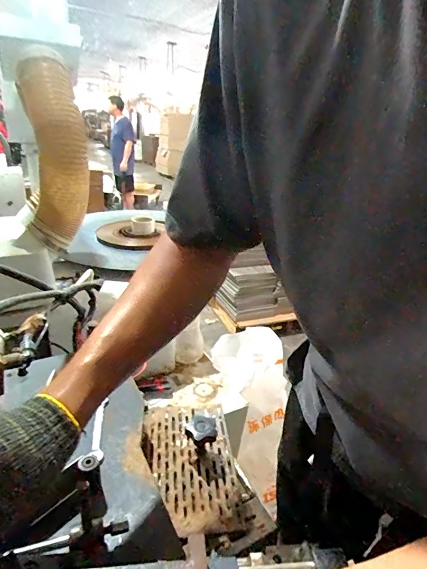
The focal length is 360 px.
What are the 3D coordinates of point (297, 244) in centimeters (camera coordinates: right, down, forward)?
(7.8, -3.8, 33.4)

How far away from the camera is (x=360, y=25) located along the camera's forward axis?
0.717ft

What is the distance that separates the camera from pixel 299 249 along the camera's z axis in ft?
1.097

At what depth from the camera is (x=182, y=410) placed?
629 millimetres

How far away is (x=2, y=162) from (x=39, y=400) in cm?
134.2

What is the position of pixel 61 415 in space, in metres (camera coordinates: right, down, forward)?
(-0.126, 0.109, 0.297)

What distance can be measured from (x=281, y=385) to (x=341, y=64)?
3.945 ft

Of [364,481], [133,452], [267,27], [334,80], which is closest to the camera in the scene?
[334,80]

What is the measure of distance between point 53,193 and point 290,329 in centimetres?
192.4

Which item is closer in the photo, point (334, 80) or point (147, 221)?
point (334, 80)

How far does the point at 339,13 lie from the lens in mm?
231

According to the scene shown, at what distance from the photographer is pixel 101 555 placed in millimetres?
356

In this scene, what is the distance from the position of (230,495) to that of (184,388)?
59.1 centimetres

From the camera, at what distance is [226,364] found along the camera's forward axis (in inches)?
51.38

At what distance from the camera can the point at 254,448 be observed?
132.3 cm

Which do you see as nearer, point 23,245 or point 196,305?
point 196,305

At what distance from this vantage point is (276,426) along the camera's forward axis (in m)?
1.313

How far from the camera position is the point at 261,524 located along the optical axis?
0.463 m

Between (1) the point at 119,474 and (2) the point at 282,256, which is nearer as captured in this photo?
(2) the point at 282,256

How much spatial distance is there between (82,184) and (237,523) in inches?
29.25

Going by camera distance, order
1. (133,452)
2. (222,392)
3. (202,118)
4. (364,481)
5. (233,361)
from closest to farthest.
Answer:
(202,118)
(364,481)
(133,452)
(222,392)
(233,361)

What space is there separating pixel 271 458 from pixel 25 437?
1.222 m

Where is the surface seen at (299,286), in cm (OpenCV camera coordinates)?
(8.6, 0.2, 35.8)
